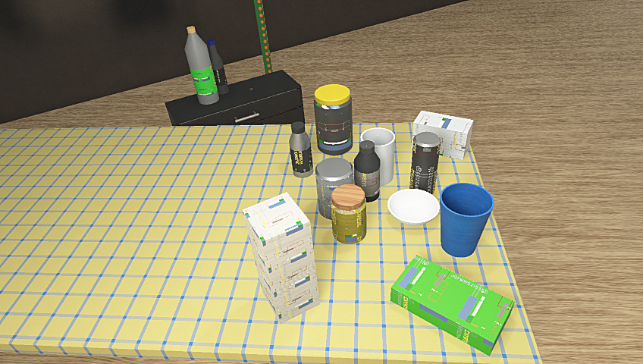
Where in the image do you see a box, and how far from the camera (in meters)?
[447, 131], 0.975 meters

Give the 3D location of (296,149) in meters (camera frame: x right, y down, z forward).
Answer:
(-0.056, -0.072, 0.941)

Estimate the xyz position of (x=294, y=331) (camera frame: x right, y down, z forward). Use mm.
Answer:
(-43, 238, 684)

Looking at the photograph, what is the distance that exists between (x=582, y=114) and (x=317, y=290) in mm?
2331

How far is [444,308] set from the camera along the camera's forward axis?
2.153 feet

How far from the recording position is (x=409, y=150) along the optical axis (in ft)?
3.433

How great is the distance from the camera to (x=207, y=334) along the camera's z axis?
0.691 metres

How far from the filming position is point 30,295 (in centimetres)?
77.7

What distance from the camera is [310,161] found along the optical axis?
97.5cm

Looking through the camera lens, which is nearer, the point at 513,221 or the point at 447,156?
the point at 447,156

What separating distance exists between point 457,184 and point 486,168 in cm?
144.6

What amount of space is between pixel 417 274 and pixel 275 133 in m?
0.591

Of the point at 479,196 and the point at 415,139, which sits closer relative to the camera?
the point at 479,196

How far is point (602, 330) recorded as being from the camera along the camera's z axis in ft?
4.602

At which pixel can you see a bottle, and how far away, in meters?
(300, 151), 0.943 meters

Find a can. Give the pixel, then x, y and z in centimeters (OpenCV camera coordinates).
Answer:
[331, 180], at (1.9, -0.4, 80.6)

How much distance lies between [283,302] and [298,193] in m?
0.324

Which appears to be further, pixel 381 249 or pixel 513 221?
pixel 513 221

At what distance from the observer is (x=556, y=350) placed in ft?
4.461

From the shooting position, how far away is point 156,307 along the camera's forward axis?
738 mm
